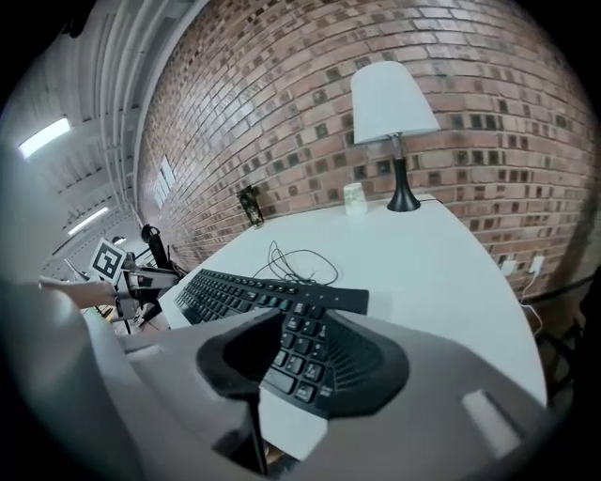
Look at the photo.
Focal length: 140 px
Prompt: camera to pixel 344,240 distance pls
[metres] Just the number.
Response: 0.319

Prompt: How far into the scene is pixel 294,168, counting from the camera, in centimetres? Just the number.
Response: 54.8

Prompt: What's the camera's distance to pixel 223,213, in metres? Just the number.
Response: 0.915

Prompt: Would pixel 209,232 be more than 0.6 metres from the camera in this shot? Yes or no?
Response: Yes

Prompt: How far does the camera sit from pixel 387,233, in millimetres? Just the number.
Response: 279

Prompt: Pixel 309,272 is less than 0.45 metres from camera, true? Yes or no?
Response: Yes

